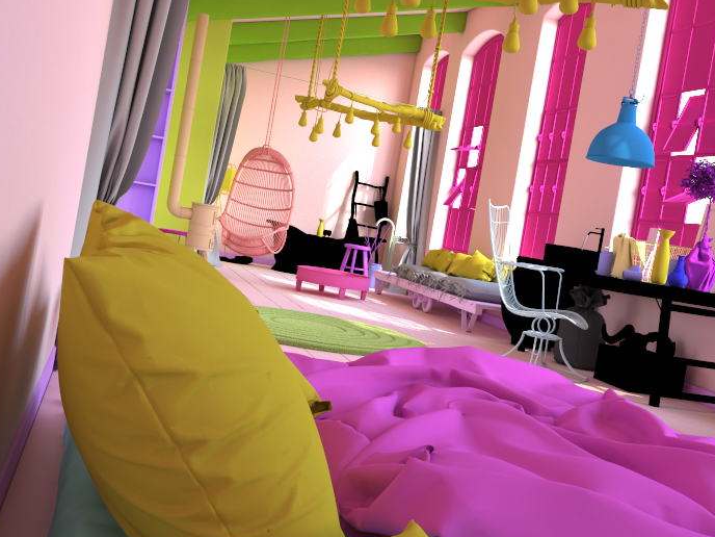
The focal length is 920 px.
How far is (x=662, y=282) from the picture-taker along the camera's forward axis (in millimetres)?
6501

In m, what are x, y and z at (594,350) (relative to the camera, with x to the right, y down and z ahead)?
(1.97, 0.67, 7.66)

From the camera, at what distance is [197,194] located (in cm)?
1126

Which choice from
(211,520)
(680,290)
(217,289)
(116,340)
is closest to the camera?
(116,340)

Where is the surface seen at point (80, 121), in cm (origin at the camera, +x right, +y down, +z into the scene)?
(-101, -54, 334)

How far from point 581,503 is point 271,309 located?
19.6ft

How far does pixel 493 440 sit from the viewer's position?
7.85 feet

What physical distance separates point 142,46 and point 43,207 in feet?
7.73

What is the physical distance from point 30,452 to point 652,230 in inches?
251

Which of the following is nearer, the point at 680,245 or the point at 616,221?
the point at 680,245

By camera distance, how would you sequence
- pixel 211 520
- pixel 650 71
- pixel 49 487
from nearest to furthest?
pixel 211 520
pixel 49 487
pixel 650 71

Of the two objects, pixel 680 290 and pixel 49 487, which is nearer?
pixel 49 487

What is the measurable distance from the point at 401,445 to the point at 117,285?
1.03 meters

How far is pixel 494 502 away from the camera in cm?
183

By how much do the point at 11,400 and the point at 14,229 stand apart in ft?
2.51

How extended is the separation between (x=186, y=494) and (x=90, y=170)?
3135mm

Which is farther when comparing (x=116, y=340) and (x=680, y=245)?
(x=680, y=245)

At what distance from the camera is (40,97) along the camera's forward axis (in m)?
1.81

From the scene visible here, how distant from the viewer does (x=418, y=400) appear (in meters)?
2.72

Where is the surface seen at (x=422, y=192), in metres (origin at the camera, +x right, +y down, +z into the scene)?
(0.95, -1.11, 13.38)

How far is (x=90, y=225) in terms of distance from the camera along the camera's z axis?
2.07 metres

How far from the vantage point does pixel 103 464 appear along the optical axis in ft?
5.06

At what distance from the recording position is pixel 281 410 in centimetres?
162
